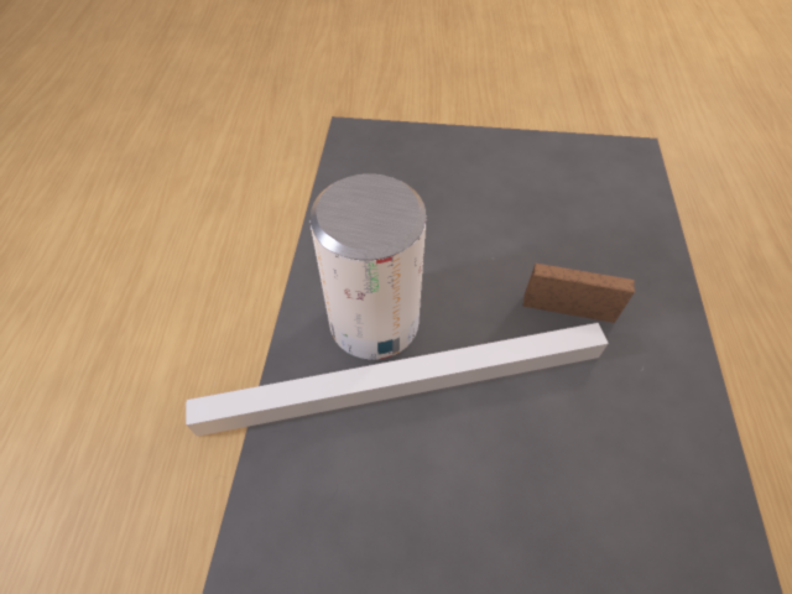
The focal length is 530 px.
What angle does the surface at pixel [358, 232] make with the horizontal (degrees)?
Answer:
0 degrees
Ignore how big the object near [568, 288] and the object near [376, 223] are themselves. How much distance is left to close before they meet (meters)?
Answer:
0.082 meters
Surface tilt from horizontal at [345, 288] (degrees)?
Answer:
90 degrees
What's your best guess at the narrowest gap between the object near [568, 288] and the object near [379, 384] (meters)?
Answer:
0.017 meters
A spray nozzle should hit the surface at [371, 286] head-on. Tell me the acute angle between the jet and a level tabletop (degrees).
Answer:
0 degrees
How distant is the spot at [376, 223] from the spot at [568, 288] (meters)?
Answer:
0.163 meters
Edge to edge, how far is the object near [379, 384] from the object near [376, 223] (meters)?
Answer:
0.012 meters
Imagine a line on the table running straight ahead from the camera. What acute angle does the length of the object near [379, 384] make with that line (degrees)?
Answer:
78 degrees
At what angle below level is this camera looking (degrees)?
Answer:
55 degrees
